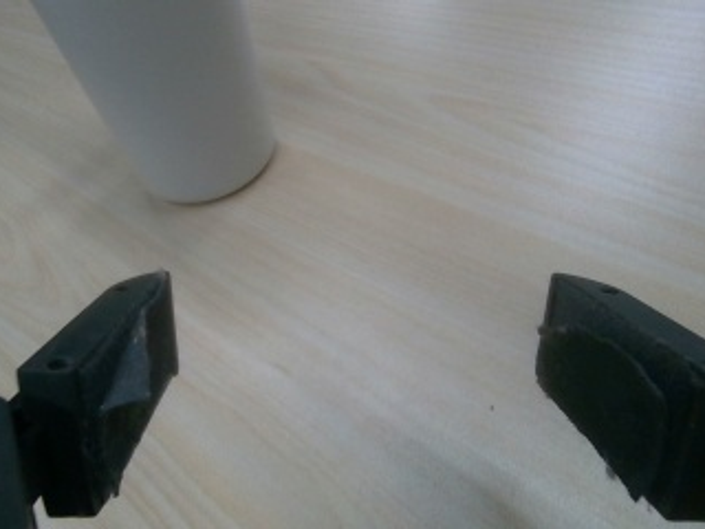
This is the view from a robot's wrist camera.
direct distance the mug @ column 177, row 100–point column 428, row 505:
16.1 cm.
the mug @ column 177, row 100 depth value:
17.6 cm.
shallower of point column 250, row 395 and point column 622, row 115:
Point column 250, row 395.
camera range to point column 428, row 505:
13.0 cm.
